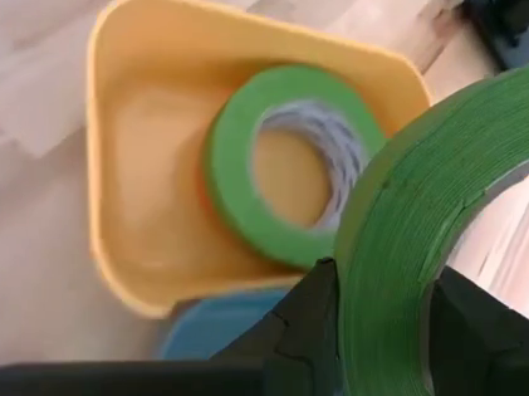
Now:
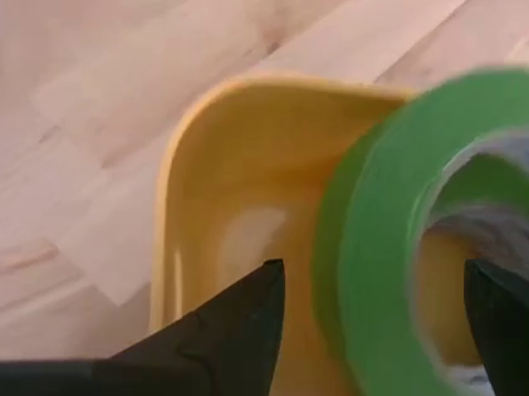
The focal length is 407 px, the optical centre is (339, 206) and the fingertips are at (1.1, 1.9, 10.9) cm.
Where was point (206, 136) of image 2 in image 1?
[119, 30]
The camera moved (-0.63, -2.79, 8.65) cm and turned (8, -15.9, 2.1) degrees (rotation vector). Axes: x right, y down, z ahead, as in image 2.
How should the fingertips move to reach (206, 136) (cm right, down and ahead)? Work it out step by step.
In image 1: (119, 30)
Lens distortion: too large to triangulate
Estimated depth ~ 12.2 cm
Right of the camera = (x - centre x) * depth / focal length = (206 - 339) * 12.2 / 407 = -4.0 cm
Down from the camera = (y - centre y) * depth / focal length = (136 - 206) * 12.2 / 407 = -2.1 cm
Offset = (right, down, depth) - fingertips = (-4.0, -2.1, 12.2) - (1.1, 1.9, 10.9) = (-5.1, -4.0, 1.3) cm
Between the fingers? no
